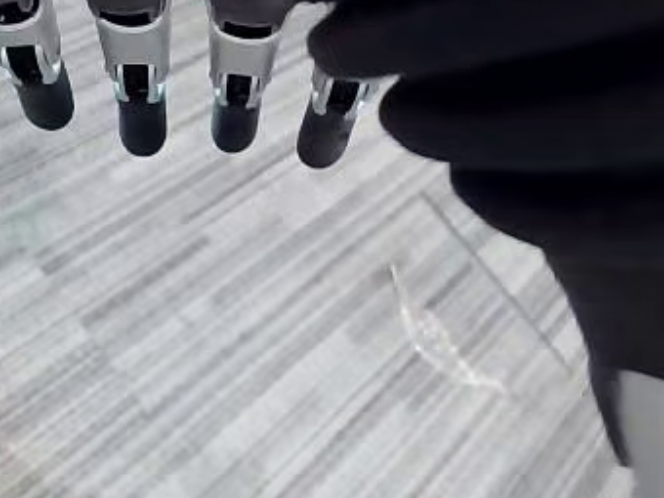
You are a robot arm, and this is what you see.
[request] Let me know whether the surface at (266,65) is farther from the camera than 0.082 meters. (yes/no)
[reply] yes
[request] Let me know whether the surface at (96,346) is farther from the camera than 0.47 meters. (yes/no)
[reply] yes
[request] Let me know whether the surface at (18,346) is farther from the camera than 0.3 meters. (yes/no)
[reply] yes
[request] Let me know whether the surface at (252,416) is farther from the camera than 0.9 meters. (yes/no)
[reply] no
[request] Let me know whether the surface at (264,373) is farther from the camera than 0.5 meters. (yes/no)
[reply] yes
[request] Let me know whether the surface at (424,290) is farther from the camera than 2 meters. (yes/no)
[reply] no
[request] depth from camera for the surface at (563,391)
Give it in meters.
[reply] 0.852 meters
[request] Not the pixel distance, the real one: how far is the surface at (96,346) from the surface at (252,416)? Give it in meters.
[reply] 0.185 meters
